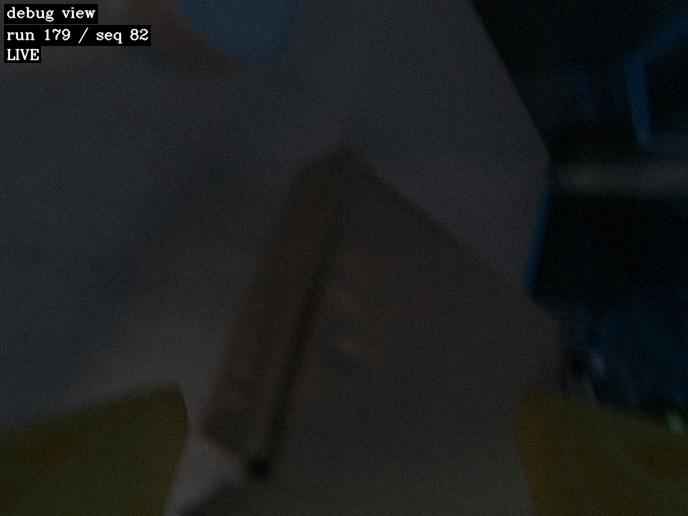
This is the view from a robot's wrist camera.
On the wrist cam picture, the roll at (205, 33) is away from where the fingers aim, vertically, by 78 millimeters up.
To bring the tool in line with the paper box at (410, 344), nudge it right.
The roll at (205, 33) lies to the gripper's left.
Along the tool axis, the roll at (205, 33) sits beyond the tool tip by 143 millimeters.
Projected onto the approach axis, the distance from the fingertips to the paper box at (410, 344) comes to 121 millimeters.
